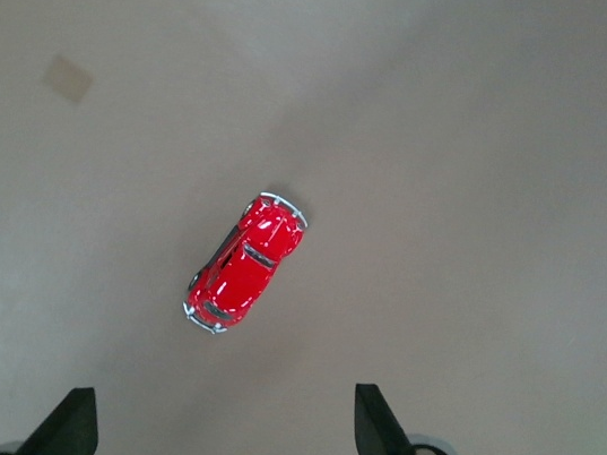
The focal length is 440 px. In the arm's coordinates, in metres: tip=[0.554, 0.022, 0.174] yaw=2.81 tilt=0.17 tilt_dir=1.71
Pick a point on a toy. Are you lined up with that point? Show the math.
Toy: pixel (225, 289)
Where the gripper would land: (223, 265)
Error right in the image ≈ 0.001 m
Error up in the image ≈ -0.018 m
Image right, in the arm's axes = (cos(yaw), sin(yaw)) = (cos(2.81), sin(2.81)) = (-0.946, 0.326)
Image up, in the arm's axes = (-sin(yaw), cos(yaw)) = (-0.326, -0.946)
Move = error right · image right + error up · image up = 0.001 · (-0.946, 0.326) + (-0.018) · (-0.326, -0.946) = (0.005, 0.017) m
New position = tip + move = (0.554, 0.022) + (0.005, 0.017) = (0.559, 0.039) m
Length of the move = √(0.005² + 0.017²) = 0.018 m
Lined up (within 0.02 m)? 0.018 < 0.02, so yes
